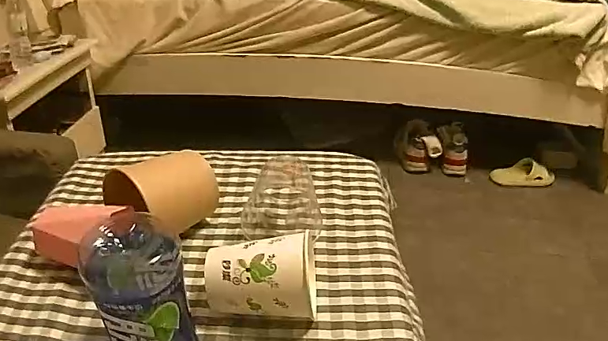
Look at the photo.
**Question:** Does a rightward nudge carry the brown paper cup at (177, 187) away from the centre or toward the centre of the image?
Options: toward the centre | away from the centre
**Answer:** toward the centre

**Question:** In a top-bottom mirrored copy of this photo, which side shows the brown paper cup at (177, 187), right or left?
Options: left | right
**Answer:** left

